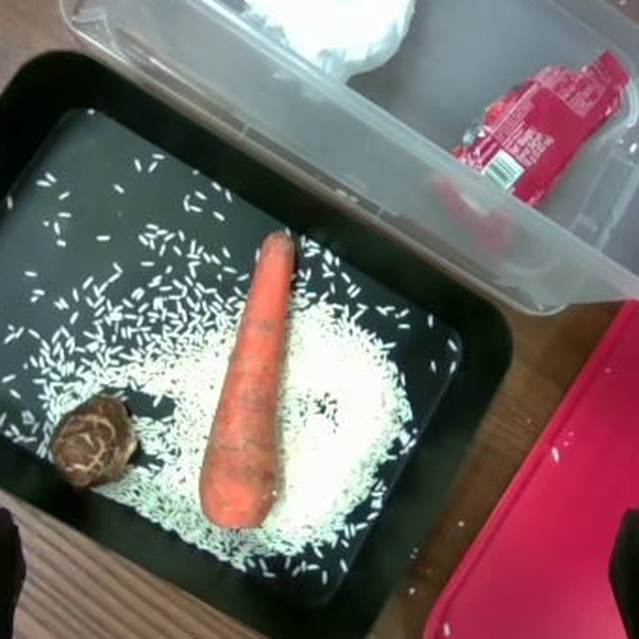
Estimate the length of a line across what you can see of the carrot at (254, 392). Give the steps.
Physical span ≈ 14.7 cm
Edge pixels: (230, 528), (283, 233)
Span in the image = √((283 − 230)² + (528 − 233)²) = 300 px
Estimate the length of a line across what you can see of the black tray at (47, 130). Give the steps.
Physical span ≈ 18.9 cm
Edge pixels: (74, 526), (284, 178)
Span in the image = √((284 − 74)² + (526 − 178)²) = 406 px
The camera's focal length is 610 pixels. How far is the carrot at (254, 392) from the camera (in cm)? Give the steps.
Depth = focal length × physical span / span in the image = 610 × 14.7 / 300 = 29.9 cm
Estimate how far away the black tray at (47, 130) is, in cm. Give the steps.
Depth = focal length × physical span / span in the image = 610 × 18.9 / 406 = 28.4 cm
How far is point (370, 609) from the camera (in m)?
0.28
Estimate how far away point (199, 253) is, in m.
0.32
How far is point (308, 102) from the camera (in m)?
0.26
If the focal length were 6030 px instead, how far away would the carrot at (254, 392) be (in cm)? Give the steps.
Depth = focal length × physical span / span in the image = 6030 × 14.7 / 300 = 295.5 cm
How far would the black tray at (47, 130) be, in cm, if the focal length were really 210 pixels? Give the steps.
Depth = focal length × physical span / span in the image = 210 × 18.9 / 406 = 9.8 cm
